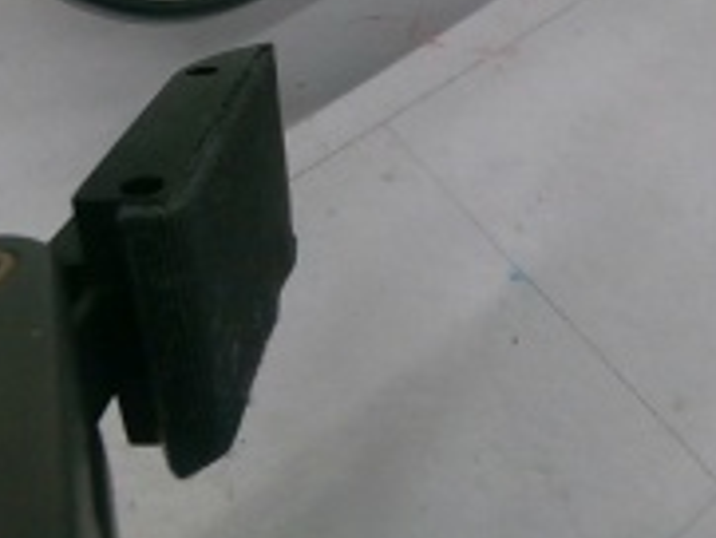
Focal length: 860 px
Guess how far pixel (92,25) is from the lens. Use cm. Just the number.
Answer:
19.3
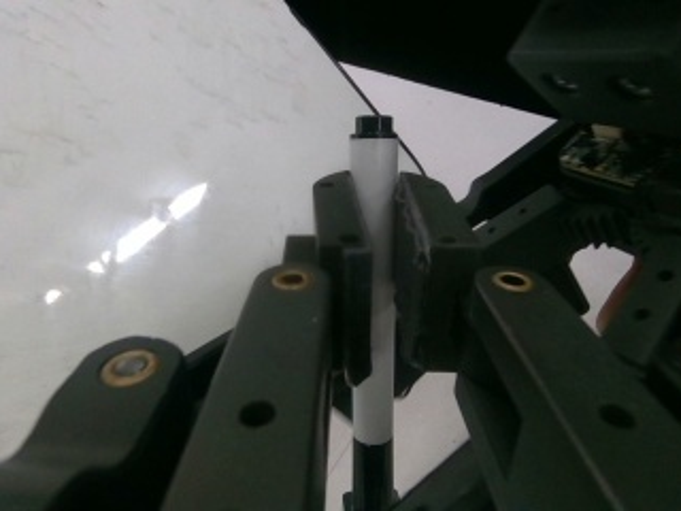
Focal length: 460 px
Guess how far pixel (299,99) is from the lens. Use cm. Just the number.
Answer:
25.7
